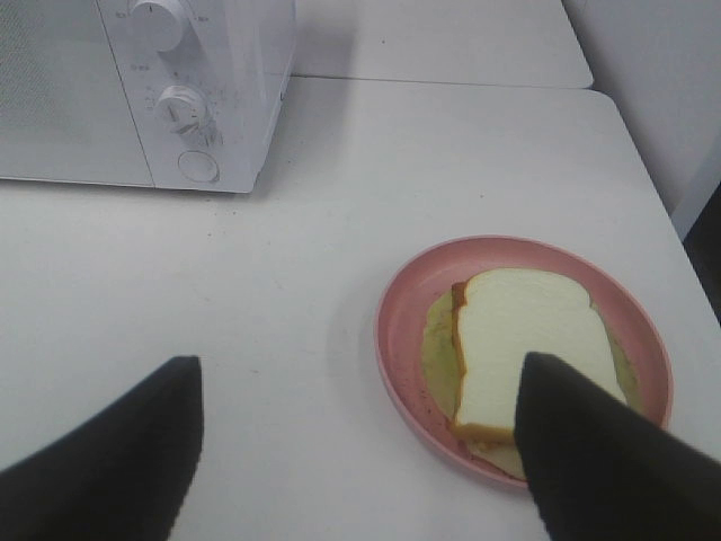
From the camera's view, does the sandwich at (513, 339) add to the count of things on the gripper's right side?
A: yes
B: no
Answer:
A
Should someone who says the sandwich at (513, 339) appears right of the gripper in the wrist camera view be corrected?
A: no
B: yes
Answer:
A
